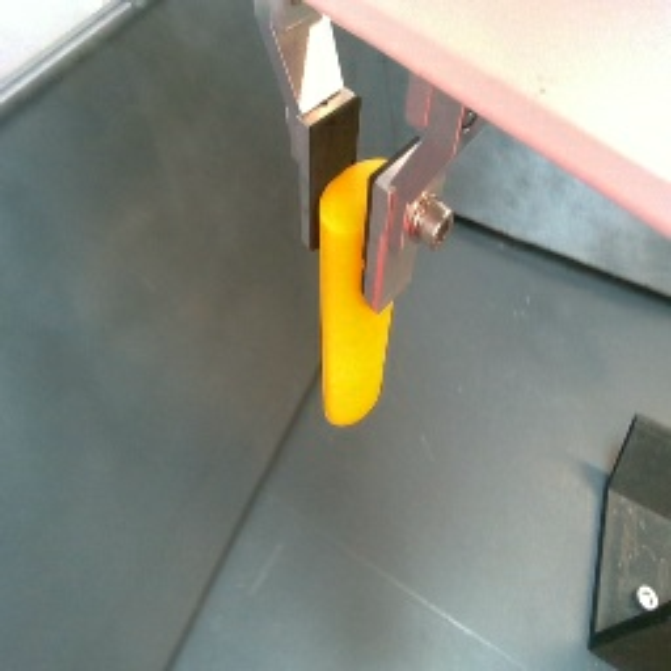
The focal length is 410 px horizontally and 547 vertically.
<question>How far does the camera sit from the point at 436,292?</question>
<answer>about 14.1 inches</answer>
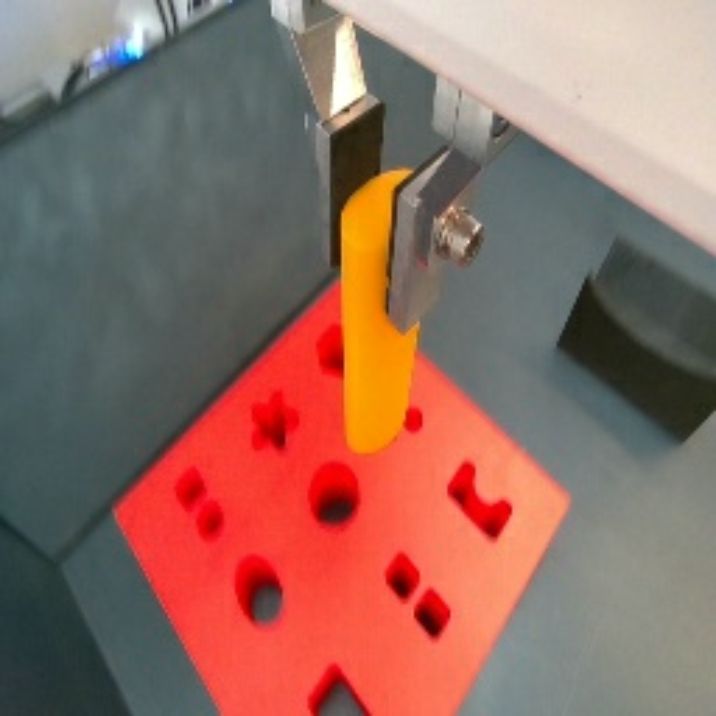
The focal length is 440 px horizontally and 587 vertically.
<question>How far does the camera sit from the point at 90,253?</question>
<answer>about 13.7 inches</answer>
